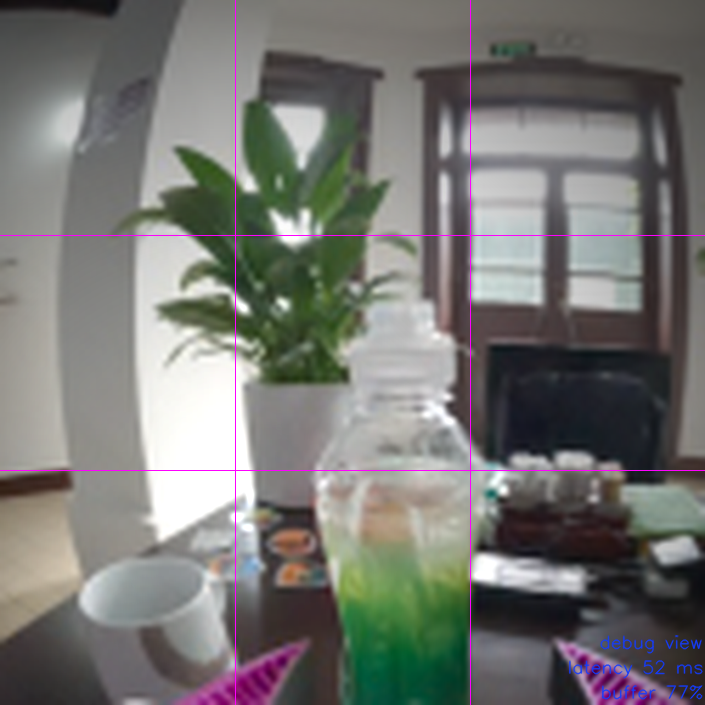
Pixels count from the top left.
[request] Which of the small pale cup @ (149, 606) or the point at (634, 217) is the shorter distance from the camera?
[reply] the small pale cup @ (149, 606)
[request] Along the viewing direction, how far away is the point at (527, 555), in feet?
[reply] 1.4 ft
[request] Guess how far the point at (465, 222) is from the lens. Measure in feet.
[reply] 11.6 ft
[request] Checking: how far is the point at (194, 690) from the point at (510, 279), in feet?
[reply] 11.6 ft
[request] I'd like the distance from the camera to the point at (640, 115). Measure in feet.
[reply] 9.5 ft
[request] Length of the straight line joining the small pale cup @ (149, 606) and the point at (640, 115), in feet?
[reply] 13.0 ft
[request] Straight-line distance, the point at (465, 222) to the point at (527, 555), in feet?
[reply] 11.1 ft
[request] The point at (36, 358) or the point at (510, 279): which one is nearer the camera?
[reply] the point at (36, 358)
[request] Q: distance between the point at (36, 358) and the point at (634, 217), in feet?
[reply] 13.5 ft
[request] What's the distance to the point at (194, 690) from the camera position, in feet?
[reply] 0.7 ft
